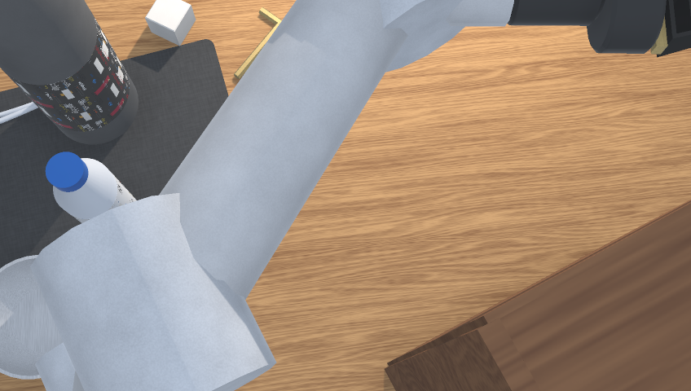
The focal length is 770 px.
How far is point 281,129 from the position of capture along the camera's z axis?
1.197ft

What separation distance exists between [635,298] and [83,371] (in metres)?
0.233

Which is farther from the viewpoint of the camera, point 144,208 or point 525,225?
point 525,225

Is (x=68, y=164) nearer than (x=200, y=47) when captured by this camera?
Yes

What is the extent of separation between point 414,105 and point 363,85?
42.1 cm

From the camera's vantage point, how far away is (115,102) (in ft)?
2.398

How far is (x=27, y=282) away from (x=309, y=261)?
0.890 feet

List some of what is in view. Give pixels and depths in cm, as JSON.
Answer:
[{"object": "hex key", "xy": [256, 50], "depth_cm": 81.1}, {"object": "block", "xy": [170, 19], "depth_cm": 78.6}, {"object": "bottle", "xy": [85, 186], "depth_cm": 62.8}]

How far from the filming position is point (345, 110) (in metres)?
0.388

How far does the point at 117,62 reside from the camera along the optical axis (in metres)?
0.719

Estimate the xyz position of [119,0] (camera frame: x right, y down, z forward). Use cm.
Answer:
(-24.4, -21.0, 82.8)

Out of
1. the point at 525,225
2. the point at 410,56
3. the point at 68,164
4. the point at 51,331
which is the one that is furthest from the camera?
the point at 525,225

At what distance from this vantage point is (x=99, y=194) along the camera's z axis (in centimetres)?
64.6

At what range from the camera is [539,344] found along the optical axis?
30.7 cm

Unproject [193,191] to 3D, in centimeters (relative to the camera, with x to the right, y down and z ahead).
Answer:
(-6.9, -0.2, 35.1)

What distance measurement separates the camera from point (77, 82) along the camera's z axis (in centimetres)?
65.2

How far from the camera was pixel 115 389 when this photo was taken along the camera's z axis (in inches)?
12.41

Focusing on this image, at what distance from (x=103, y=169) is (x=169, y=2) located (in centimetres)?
22.5
